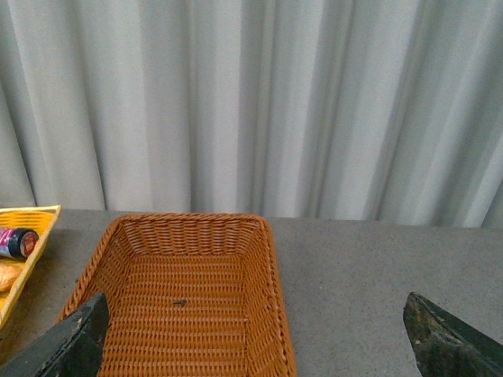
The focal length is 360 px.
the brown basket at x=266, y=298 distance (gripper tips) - 34 centimeters.
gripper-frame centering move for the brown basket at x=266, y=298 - Right 5 centimeters; down 22 centimeters.
